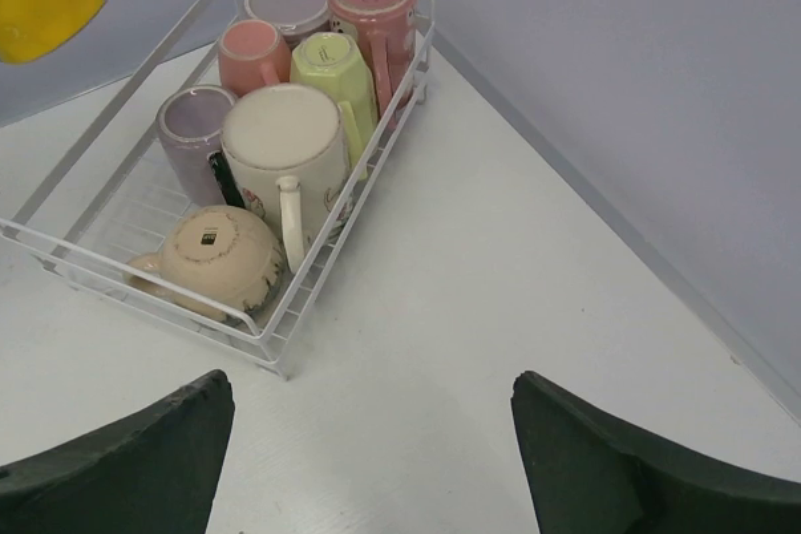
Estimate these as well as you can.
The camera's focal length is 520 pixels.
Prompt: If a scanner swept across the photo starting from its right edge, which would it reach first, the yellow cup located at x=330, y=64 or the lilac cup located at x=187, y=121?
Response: the yellow cup

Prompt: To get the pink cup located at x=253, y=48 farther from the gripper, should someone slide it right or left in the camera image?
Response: left

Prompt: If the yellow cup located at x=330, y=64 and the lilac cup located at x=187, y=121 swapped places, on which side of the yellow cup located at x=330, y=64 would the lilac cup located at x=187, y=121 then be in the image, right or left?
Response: right

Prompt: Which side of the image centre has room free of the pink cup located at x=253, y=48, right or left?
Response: right

